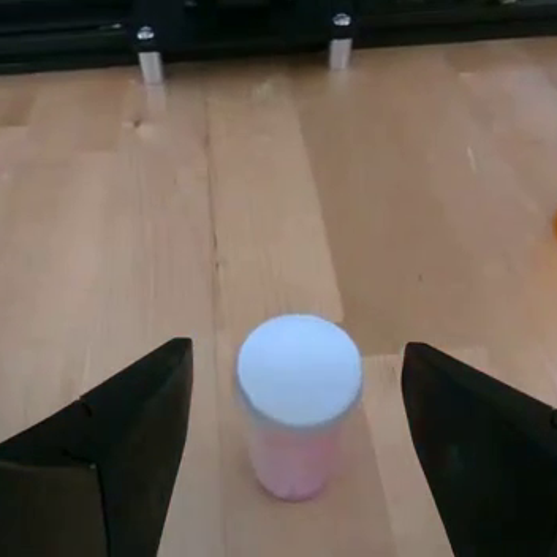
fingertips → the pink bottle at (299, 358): 0.3 centimetres
